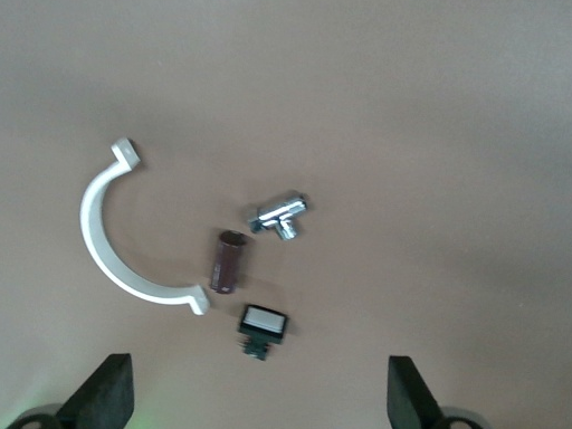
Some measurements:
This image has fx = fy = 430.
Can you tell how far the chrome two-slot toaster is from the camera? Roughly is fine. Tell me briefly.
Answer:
I can't see the chrome two-slot toaster here.
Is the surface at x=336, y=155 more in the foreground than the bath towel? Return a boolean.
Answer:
I can't spot any bath towel.
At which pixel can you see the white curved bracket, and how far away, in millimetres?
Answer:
x=97, y=238, 467 mm
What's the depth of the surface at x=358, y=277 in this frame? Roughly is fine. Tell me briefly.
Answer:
That's 452 mm.
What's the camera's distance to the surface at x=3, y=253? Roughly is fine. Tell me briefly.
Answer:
508 mm.
